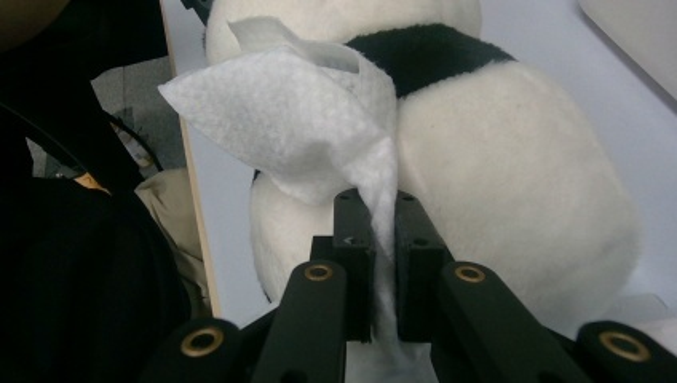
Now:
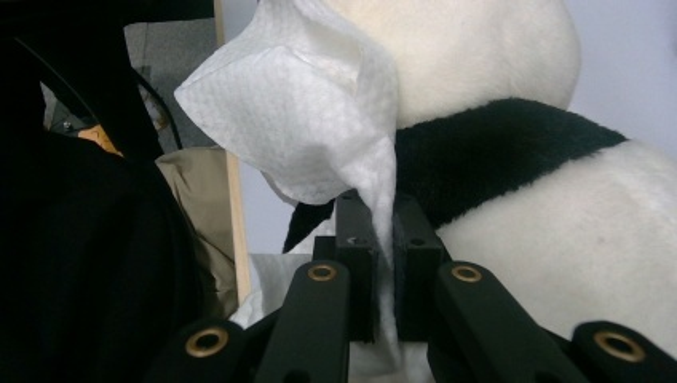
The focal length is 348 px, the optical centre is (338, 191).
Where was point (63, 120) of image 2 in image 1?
[55, 172]
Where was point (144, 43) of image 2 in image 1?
[123, 87]
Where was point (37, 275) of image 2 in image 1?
[28, 301]
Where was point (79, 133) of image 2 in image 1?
[71, 182]
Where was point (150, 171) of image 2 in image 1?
[129, 199]
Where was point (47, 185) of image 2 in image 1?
[30, 223]
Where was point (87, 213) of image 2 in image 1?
[69, 241]
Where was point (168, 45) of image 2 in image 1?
[146, 84]
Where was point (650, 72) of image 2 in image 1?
[550, 33]
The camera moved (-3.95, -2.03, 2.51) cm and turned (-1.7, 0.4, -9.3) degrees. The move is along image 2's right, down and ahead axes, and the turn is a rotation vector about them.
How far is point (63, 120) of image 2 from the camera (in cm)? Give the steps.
In image 1: (55, 172)
Lens distortion: small
Corrected for the turn = (55, 172) rotated by (1.7, -0.4, 9.3) degrees = (58, 115)
Shift in x = 58 − 63 = -5 px, too small to triangulate
Depth ≈ 121.9 cm
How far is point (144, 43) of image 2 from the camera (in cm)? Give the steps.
In image 1: (123, 87)
Lens distortion: small
Corrected for the turn = (123, 87) rotated by (1.7, -0.4, 9.3) degrees = (138, 41)
Shift in x = 138 − 144 = -6 px, too small to triangulate
Depth ≈ 146.4 cm
